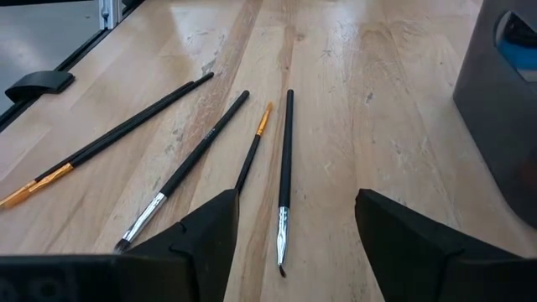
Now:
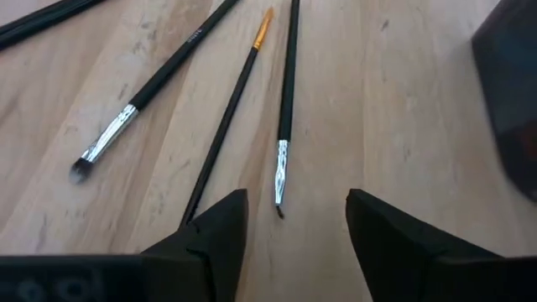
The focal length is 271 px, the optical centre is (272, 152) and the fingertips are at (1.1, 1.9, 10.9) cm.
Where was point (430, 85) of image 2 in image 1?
[419, 141]
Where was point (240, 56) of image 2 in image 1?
[246, 142]
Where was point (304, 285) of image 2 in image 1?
out of view
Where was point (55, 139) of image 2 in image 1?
[106, 225]
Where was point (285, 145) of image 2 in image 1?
[285, 210]
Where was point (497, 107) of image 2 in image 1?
[487, 151]
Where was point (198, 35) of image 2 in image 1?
[212, 133]
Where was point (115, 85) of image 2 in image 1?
[151, 179]
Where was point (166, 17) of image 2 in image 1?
[191, 123]
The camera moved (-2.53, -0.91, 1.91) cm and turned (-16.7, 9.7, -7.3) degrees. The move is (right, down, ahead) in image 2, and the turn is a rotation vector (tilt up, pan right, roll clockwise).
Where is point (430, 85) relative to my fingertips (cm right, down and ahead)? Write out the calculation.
Match in image 1: (419, 141)
Lens distortion: small
Without the rotation = (419, 141) rotated by (16.7, -9.7, 7.3) degrees = (374, 78)
Shift in x = 374 - 430 = -56 px
Pixels from centre = 374 - 272 = 102 px
Depth = (focal length * move right - pixels from centre * move ahead) / shift = (271 * (-2.53) - 102 * 1.91) / (-56) = (-685.63 - 194.82) / (-56) = -880.45 / (-56) = 15.7 cm
Right of the camera = (x - centre x) * depth / focal length = (430 - 272) * 15.7 / 271 = 9.2 cm
Down from the camera = (y - centre y) * depth / focal length = (85 - 152) * 15.7 / 271 = -3.9 cm
Offset = (right, down, depth) - fingertips = (9.2, -3.9, 15.7) - (1.1, 1.9, 10.9) = (8.1, -5.8, 4.8) cm
Between the fingers? no
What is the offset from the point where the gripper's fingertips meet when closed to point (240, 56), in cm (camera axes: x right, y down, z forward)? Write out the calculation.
Match in image 1: (246, 142)
Lens distortion: small
Without the rotation = (246, 142) rotated by (16.7, -9.7, 7.3) degrees = (202, 51)
Shift in x = 202 - 240 = -38 px
Pixels from centre = 202 - 272 = -70 px
Depth = (focal length * move right - pixels from centre * move ahead) / shift = (271 * (-2.53) - (-70) * 1.91) / (-38) = (-685.63 - (-133.7)) / (-38) = -551.93 / (-38) = 14.5 cm
Right of the camera = (x - centre x) * depth / focal length = (240 - 272) * 14.5 / 271 = -1.7 cm
Down from the camera = (y - centre y) * depth / focal length = (56 - 152) * 14.5 / 271 = -5.1 cm
Offset = (right, down, depth) - fingertips = (-1.7, -5.1, 14.5) - (1.1, 1.9, 10.9) = (-2.8, -7.0, 3.6) cm
Between the fingers? no
